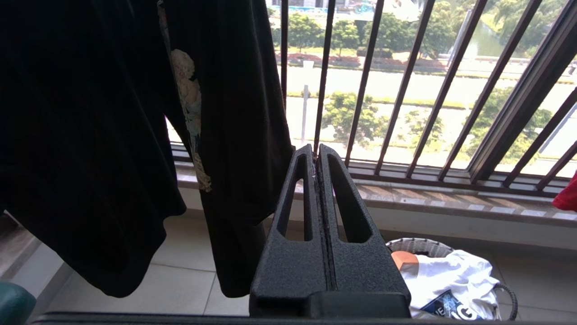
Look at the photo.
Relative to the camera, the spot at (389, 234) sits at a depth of 1396 millimeters.
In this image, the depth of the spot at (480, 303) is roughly 701 millimeters.
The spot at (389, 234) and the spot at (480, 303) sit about 695 millimeters from each other.
